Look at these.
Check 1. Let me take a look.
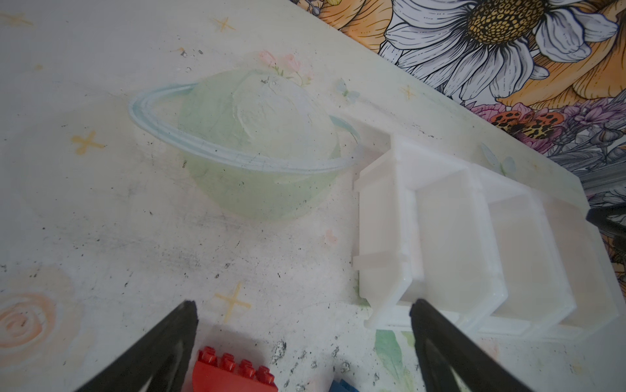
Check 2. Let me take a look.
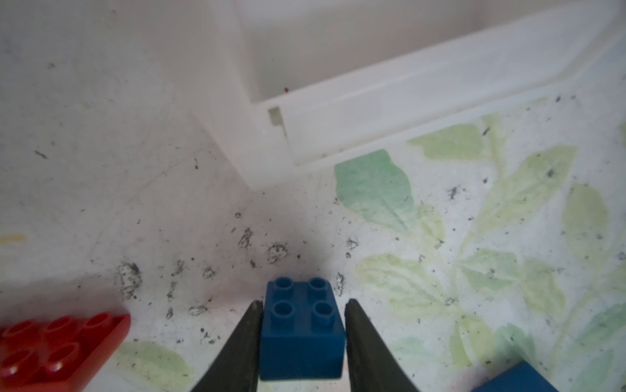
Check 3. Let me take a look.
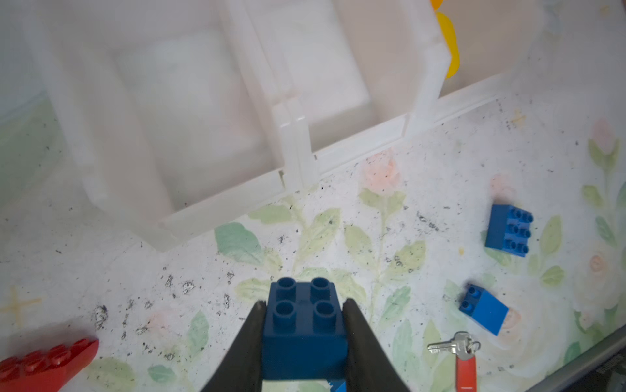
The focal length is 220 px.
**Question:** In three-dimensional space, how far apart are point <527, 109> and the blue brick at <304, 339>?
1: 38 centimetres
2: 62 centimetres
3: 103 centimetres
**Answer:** 1

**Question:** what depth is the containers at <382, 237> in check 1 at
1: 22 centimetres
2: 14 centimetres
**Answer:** 1

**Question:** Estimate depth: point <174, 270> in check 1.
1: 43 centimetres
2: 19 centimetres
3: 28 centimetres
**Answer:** 2

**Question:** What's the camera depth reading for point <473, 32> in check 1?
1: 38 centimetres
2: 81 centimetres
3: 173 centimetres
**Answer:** 1

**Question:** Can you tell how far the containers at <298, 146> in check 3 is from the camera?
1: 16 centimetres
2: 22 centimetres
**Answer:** 1

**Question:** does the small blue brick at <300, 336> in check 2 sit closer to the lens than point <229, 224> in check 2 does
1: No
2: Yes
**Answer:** 2

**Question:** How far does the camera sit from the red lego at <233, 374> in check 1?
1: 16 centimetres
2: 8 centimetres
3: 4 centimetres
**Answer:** 1

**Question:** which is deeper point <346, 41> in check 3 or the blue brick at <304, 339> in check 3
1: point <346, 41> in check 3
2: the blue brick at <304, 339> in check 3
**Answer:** 1

